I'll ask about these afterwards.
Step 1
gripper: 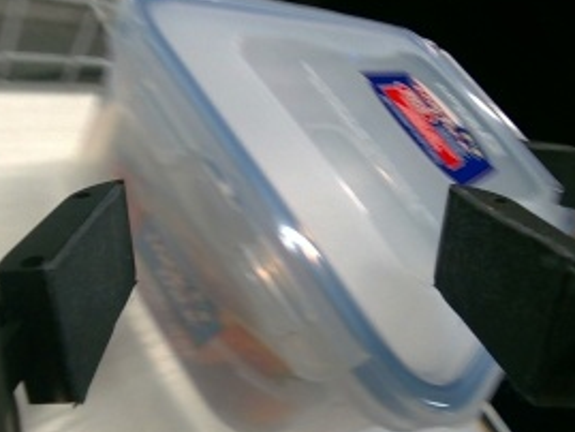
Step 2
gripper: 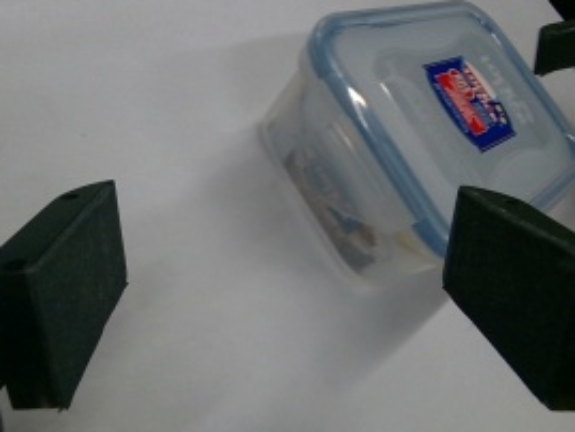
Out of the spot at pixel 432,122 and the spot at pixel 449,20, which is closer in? the spot at pixel 432,122
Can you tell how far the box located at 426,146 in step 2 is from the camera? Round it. 15 centimetres
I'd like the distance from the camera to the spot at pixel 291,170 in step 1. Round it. 11 centimetres
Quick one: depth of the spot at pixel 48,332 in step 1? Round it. 7 centimetres
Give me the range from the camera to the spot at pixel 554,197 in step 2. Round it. 18 centimetres
